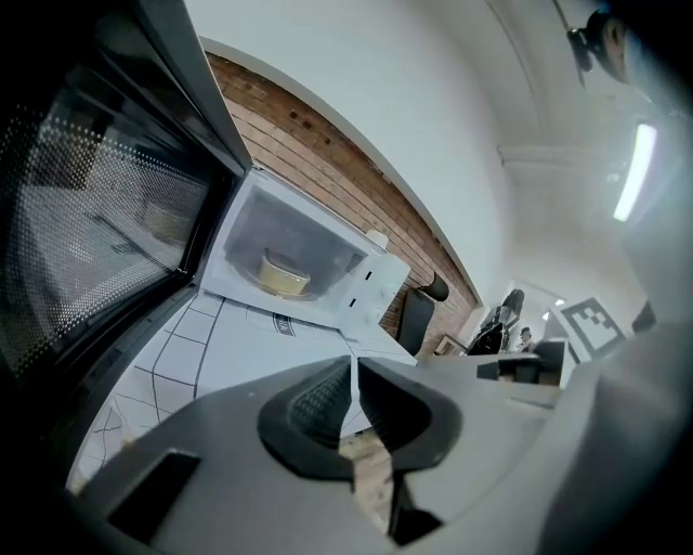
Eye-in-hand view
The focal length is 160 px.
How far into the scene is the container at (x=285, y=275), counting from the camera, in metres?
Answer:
0.334 metres.
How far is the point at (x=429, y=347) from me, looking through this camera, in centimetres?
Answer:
187.2 centimetres.
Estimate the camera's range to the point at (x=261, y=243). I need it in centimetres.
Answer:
47.9 centimetres.
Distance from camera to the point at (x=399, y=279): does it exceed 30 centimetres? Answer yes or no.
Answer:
Yes.
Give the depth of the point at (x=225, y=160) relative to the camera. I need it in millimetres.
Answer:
131 millimetres.
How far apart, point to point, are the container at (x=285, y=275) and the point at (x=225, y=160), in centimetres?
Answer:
23.8 centimetres.
